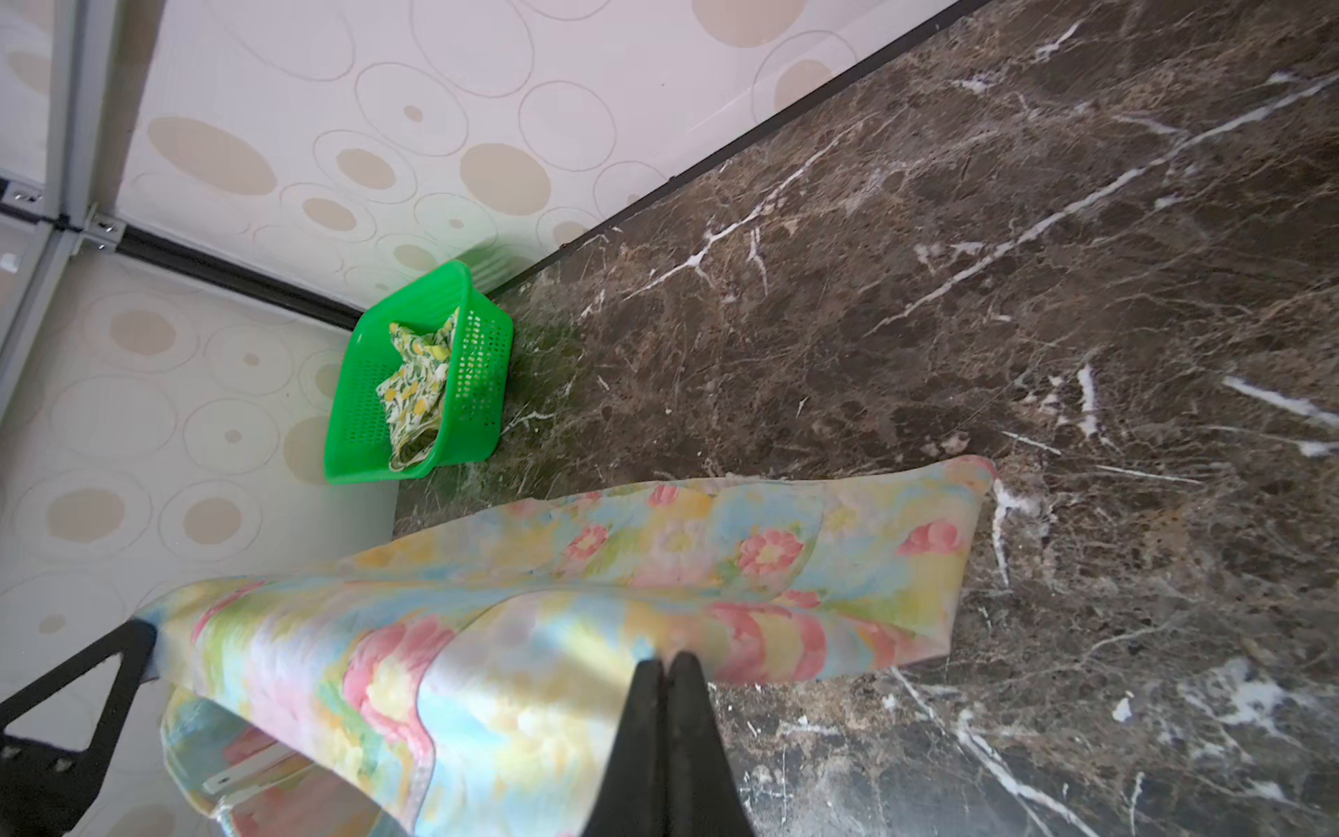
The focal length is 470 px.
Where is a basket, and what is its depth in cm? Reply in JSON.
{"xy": [420, 306], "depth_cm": 70.5}
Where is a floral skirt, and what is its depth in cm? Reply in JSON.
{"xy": [402, 687], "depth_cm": 14.1}
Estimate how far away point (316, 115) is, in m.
0.484
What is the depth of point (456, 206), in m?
0.609
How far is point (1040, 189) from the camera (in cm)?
30.9
